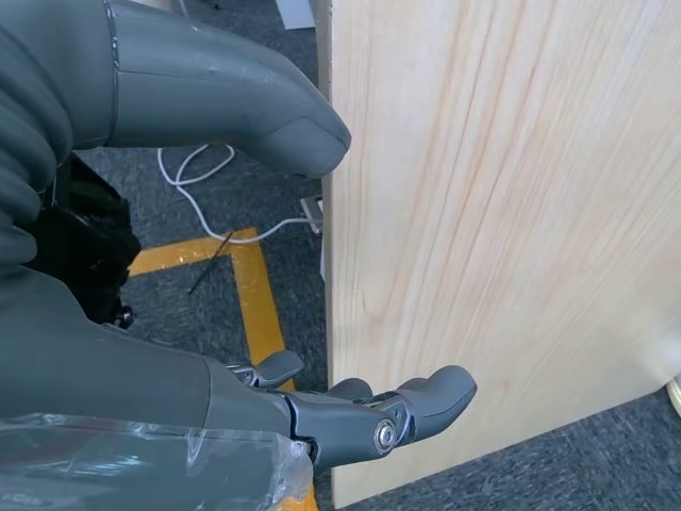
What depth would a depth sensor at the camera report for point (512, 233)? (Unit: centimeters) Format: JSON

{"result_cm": 25.7}

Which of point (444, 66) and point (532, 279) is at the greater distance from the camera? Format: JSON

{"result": "point (532, 279)"}

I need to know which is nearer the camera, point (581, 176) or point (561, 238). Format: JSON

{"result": "point (581, 176)"}

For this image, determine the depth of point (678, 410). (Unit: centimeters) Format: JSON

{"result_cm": 70.5}

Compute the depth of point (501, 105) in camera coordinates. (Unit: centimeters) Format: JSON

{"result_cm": 18.5}

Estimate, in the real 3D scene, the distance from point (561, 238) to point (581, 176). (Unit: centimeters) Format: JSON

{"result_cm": 5.3}

